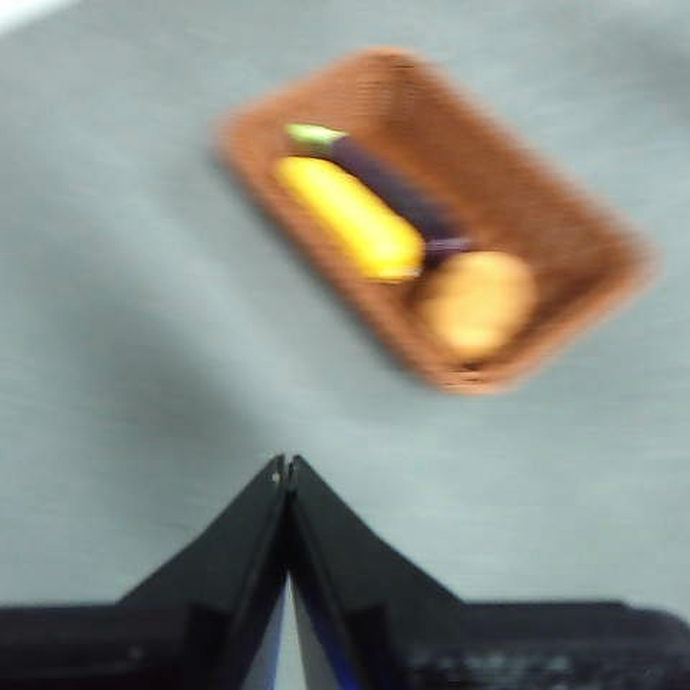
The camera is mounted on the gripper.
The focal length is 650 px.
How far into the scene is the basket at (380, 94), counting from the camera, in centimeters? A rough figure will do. 59 cm.
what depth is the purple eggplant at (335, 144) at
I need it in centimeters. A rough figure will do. 57 cm.
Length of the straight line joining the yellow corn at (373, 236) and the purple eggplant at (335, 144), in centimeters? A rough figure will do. 11 cm.
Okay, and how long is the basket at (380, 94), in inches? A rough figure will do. 12 in.
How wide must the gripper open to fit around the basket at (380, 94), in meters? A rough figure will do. 0.19 m.
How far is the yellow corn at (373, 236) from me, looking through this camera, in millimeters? 507 mm.
